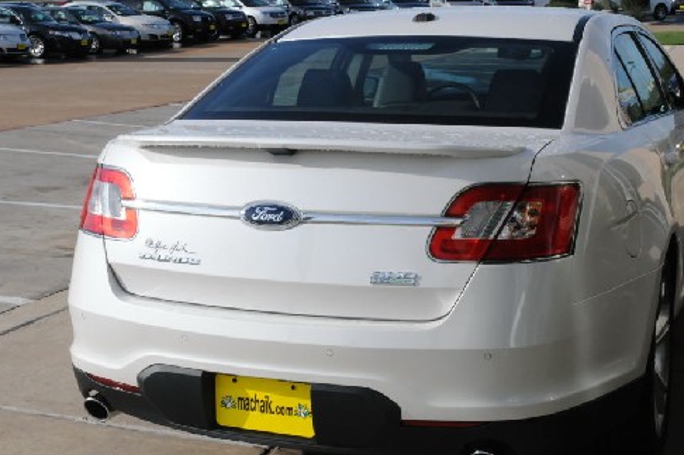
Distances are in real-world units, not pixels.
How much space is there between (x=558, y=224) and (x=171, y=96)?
17188 mm

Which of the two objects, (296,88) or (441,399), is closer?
(441,399)

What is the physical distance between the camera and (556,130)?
3.84m

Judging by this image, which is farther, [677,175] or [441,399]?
[677,175]

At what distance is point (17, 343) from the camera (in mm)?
5877

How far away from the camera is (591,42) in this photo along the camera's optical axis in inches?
175

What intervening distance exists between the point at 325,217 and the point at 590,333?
0.88 m

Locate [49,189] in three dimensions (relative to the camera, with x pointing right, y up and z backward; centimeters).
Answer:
(-268, 35, -1053)

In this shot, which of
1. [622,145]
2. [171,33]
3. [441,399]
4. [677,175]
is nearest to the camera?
[441,399]

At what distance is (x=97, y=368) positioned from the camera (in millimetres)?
3791

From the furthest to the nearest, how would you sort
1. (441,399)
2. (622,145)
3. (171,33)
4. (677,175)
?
(171,33) → (677,175) → (622,145) → (441,399)

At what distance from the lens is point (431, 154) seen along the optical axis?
3370 mm

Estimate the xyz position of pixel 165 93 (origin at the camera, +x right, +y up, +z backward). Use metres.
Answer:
(-3.18, 2.41, -20.58)

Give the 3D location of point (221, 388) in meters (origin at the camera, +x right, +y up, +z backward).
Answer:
(-0.37, -0.50, -3.57)

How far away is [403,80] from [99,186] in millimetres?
1362

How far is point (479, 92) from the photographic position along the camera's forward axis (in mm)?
4379

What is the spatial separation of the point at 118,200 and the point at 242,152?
1.67 feet

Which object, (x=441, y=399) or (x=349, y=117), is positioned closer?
(x=441, y=399)

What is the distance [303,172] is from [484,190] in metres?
0.56

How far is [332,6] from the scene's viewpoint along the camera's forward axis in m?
46.2

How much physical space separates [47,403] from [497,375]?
8.09 feet

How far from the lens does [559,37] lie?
4.47 m

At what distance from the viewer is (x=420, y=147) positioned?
3.36 metres
